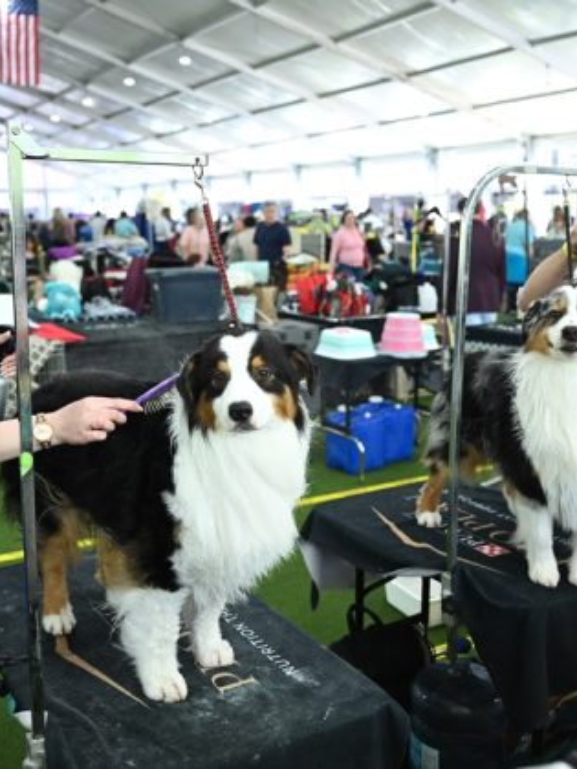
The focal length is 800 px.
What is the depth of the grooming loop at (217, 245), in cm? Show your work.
Endpoints: (195, 160), (236, 330)
Real size ≈ 34.4 cm
Apparent size = √((236 − 195)² + (330 − 160)²) = 175 px
Distance = focal length × real size / apparent size = 800 × 34.4 / 175 = 157.3 cm
